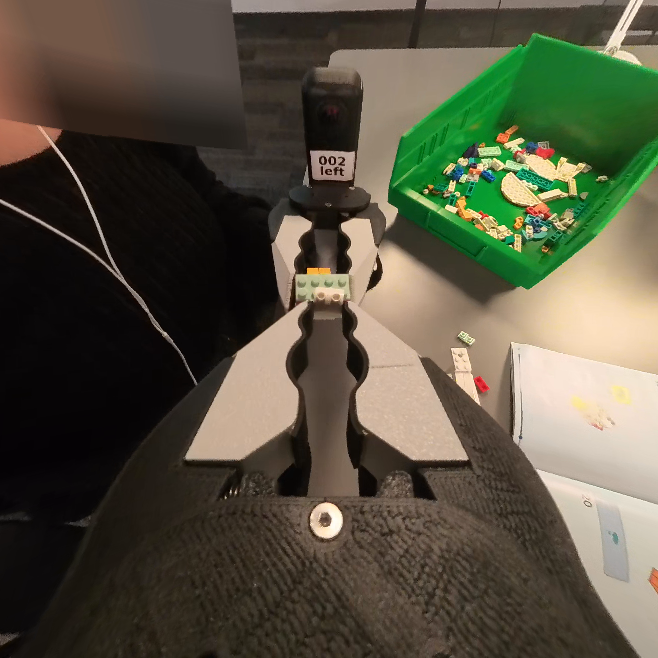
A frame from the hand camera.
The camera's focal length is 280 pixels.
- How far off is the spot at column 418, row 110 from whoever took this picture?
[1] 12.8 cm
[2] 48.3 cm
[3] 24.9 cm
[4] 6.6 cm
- [2]
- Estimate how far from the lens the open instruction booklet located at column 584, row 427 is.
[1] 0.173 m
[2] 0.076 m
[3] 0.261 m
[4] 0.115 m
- [3]
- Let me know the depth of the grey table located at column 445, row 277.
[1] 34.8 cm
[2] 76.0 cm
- [1]
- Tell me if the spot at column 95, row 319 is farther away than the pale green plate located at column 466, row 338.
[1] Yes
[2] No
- [2]
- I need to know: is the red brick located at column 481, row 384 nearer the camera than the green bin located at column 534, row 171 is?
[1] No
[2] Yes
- [2]
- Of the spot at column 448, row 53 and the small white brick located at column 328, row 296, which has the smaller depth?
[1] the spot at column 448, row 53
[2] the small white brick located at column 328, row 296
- [2]
